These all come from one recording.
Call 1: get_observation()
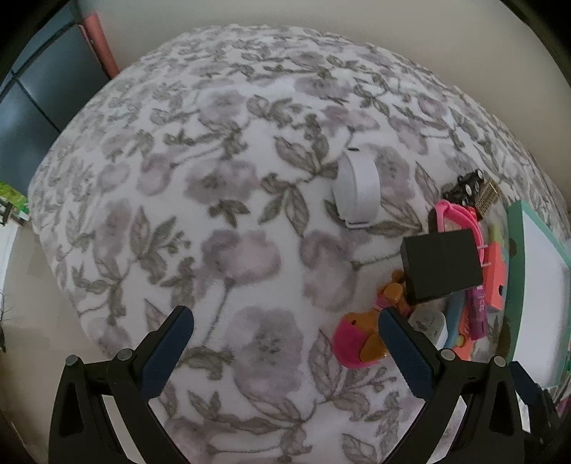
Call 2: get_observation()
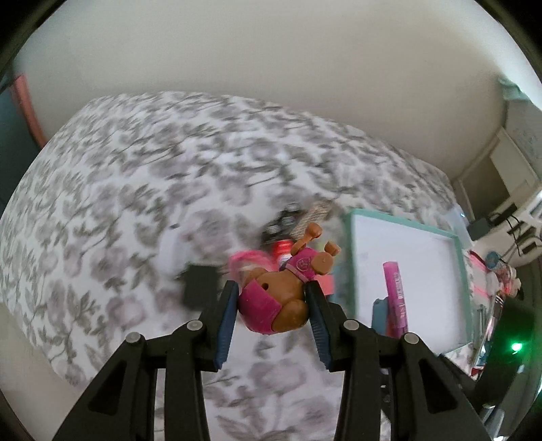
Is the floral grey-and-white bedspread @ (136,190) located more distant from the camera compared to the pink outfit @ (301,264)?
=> Yep
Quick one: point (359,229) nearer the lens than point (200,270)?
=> Nope
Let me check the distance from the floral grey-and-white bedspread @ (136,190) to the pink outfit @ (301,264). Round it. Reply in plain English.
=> Close to 12 inches.
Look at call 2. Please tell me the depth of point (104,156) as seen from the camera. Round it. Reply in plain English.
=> I'd say 12 inches.
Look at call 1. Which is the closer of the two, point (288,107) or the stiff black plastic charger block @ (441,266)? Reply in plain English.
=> The stiff black plastic charger block @ (441,266) sits closer.
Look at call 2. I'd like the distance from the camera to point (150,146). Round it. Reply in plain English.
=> It's roughly 13 inches from the lens.
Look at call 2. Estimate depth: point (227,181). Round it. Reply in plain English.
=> It's roughly 12 inches from the lens.
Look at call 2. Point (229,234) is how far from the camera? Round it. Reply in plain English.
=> It's roughly 11 inches from the lens.
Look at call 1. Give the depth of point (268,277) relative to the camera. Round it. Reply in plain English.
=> Close to 6 inches.
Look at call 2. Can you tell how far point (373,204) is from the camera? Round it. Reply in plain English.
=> The camera is 13 inches from point (373,204).
